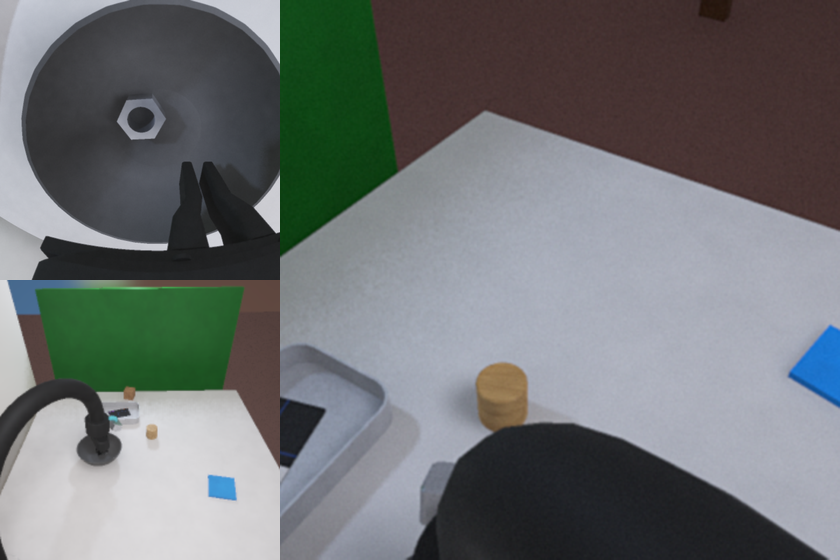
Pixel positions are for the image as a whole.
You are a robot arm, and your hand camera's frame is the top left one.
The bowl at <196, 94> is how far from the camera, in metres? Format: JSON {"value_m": 0.103}
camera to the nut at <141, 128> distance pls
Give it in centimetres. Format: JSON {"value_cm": 11.0}
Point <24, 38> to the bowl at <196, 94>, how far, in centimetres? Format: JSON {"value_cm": 13.4}
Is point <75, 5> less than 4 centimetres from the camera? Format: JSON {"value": false}
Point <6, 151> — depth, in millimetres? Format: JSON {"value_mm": 145}
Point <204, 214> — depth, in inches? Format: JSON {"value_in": 4.6}
